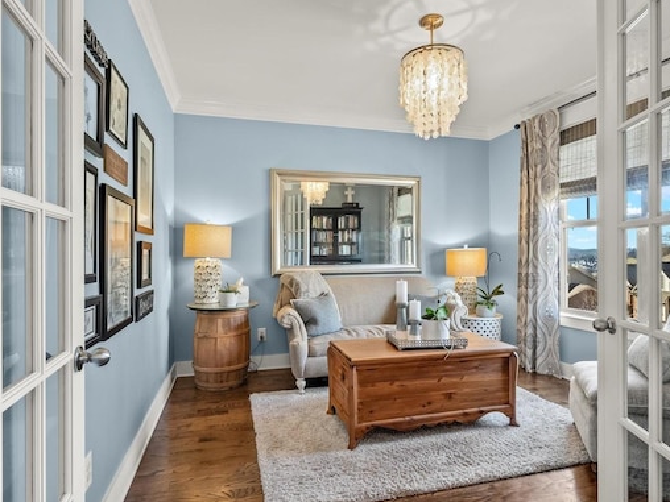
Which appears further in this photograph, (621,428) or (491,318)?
(491,318)

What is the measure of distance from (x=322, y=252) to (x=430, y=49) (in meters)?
2.27

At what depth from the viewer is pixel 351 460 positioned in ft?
7.10

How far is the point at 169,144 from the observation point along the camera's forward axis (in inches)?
144

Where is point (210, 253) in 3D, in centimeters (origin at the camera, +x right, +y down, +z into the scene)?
(-106, 2, 351)

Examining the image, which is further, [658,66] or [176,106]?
[176,106]

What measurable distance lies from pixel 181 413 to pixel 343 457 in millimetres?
1342

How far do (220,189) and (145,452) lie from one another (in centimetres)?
244

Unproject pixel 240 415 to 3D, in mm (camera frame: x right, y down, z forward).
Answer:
(-656, 1151, 2849)

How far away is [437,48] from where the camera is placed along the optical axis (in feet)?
8.21

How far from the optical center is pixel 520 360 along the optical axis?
3.97 m

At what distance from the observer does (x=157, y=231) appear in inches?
120

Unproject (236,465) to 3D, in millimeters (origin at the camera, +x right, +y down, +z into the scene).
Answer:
(-519, 1137, 2155)

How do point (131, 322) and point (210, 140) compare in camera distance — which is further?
point (210, 140)

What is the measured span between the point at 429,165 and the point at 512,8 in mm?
2223

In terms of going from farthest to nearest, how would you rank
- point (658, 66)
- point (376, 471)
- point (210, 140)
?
point (210, 140)
point (376, 471)
point (658, 66)

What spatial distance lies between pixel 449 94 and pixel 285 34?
1158mm

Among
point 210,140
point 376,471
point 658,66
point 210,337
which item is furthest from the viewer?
point 210,140

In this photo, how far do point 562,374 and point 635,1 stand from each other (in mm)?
3263

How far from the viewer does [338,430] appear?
254 centimetres

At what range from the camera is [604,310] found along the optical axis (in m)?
1.39

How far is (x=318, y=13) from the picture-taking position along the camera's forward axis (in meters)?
2.53

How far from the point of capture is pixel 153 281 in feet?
9.32
